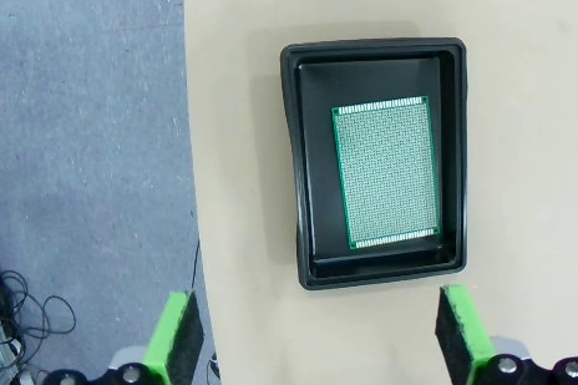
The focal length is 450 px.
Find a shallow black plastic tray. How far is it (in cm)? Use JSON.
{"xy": [328, 75], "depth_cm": 34.2}
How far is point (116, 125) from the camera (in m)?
1.17
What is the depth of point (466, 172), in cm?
34.3
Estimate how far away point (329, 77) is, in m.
0.34
